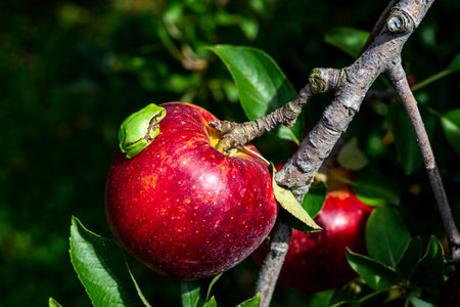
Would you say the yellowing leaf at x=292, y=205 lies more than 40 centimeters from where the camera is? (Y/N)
N
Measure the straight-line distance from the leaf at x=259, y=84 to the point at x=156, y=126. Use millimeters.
Approx. 74 millimeters
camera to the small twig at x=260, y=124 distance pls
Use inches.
Approx. 13.0 inches
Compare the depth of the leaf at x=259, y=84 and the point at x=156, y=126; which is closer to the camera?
The point at x=156, y=126
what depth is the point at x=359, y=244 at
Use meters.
Approx. 0.392 meters
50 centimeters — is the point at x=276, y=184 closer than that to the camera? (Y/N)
Y
